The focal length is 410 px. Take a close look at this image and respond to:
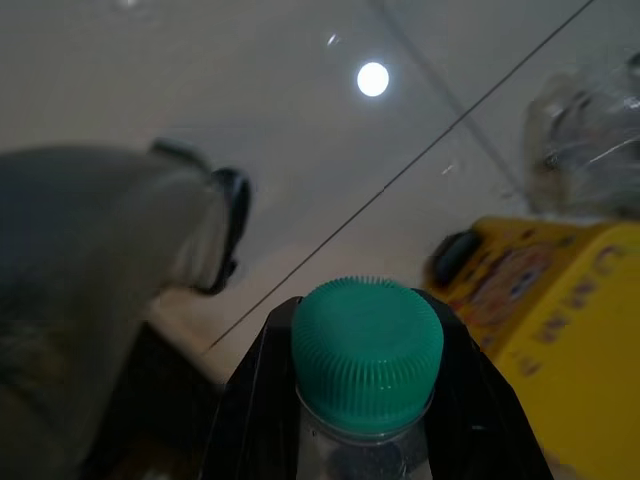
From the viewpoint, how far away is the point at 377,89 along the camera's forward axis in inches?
24.05

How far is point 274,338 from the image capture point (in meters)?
0.08

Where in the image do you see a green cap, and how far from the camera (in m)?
[367,352], 0.065 m

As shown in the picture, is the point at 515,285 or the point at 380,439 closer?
the point at 380,439

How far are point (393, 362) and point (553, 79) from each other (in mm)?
700

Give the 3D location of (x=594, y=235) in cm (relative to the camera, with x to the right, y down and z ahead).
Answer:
(26.2, 0.0, 38.5)

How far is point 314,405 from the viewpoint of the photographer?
0.07 metres

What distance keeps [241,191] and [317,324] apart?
1.827ft

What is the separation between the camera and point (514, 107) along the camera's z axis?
2.045 ft

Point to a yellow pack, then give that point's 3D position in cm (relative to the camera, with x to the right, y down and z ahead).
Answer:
(561, 301), at (22.4, 6.1, 37.4)

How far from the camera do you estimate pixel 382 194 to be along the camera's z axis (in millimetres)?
635

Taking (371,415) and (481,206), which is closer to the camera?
(371,415)

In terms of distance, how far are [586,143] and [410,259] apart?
30.7 cm

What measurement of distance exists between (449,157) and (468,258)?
16.1 centimetres

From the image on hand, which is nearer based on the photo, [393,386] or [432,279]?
[393,386]

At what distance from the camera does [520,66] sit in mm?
616

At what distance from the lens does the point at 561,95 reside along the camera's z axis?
0.61m

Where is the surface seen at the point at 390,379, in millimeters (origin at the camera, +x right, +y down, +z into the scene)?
(11, 23, 64)

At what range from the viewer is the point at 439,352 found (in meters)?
0.07
